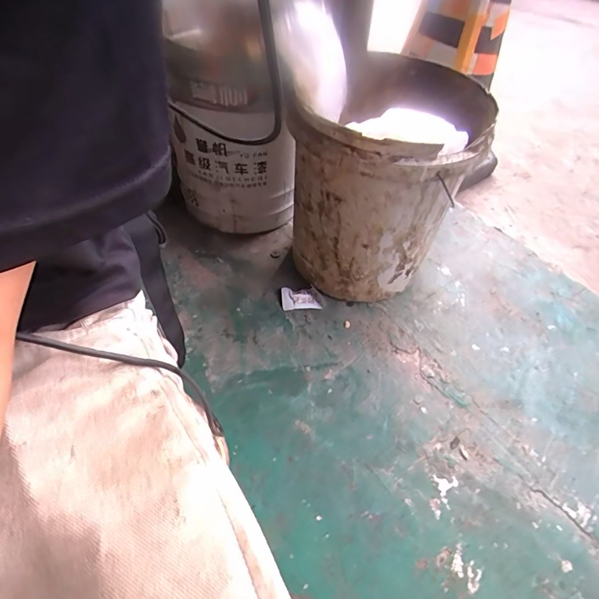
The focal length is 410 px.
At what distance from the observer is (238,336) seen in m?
0.678

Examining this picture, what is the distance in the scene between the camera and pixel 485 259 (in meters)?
0.833

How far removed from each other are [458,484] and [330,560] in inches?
7.64

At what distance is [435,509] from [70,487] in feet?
1.491

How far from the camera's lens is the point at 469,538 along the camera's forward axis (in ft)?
1.623

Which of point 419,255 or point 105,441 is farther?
point 419,255

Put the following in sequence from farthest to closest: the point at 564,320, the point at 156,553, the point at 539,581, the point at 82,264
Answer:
the point at 564,320 → the point at 539,581 → the point at 82,264 → the point at 156,553

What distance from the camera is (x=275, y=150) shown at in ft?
2.322

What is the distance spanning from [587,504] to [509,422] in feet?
0.418

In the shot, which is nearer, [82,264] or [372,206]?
[82,264]

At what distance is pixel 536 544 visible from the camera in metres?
0.497

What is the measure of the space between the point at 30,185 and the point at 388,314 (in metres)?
0.628

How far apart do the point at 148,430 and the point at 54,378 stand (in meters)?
0.066

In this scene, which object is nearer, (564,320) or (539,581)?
(539,581)

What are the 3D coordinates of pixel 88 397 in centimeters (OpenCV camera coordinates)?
(-13.1, 6.0, 25.3)

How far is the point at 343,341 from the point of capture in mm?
685

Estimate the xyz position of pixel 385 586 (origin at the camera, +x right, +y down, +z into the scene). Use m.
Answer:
(0.097, 0.322, 0.459)

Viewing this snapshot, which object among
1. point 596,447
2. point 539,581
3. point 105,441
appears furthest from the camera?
point 596,447

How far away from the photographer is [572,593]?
1.518ft

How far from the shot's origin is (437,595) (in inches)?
17.96

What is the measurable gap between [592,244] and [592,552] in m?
0.834

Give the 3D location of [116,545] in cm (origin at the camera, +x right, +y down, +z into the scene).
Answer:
(-9.1, 12.2, 20.3)

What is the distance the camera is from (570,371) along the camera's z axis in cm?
66.4
